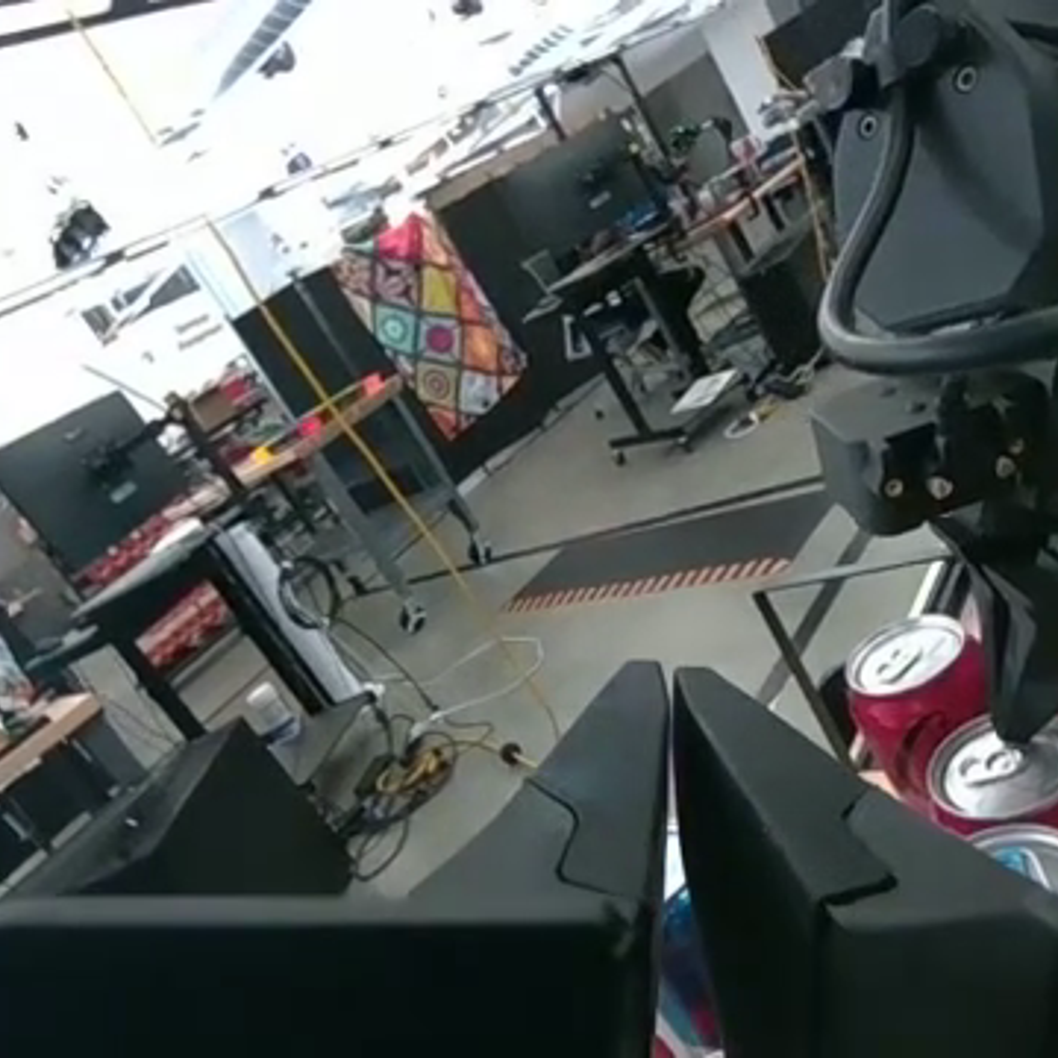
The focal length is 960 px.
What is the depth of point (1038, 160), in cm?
19.9
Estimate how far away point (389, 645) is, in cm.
427.8
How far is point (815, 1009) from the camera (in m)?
0.06
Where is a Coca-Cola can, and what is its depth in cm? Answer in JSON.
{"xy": [1047, 783], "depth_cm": 30.5}
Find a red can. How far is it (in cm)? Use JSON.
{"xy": [915, 665], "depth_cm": 40.5}
